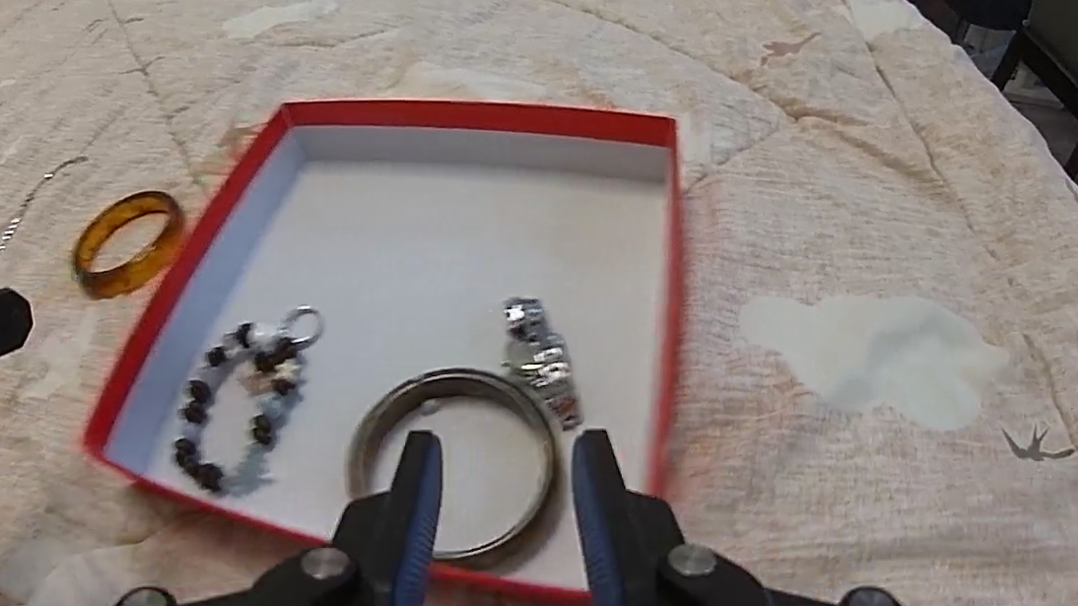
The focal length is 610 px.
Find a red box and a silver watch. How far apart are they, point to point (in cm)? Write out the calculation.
Red box: pixel (669, 257), depth ≈ 23.2 cm
Silver watch: pixel (541, 361), depth ≈ 22.8 cm
Difference in the image plane ≈ 6.4 cm
Depth difference = 23.2 - 22.8 = 0.4 cm
Straight-line distance = √(difference in the image plane² + depth difference²) = √(6.4² + 0.4²) = 6.4 cm
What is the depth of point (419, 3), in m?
0.470
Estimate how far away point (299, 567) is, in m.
0.073
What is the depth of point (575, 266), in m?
0.261
